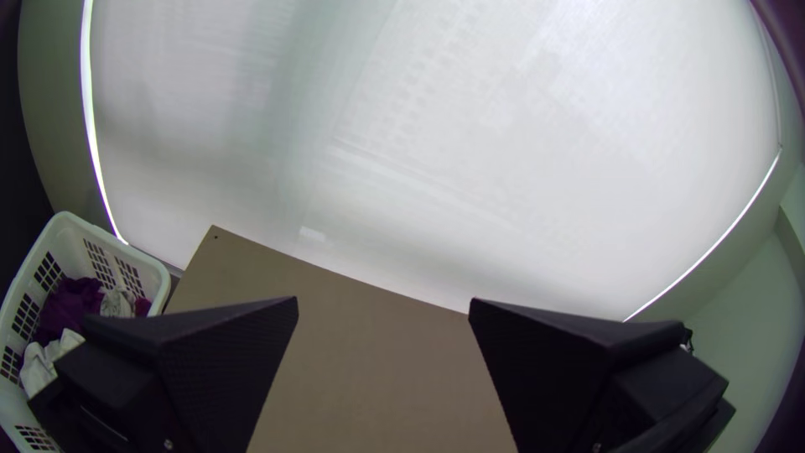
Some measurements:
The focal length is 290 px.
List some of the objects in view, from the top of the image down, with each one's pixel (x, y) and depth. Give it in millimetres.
1. white roller blind: [579, 157]; 405 mm
2. purple cloth: [142, 306]; 488 mm

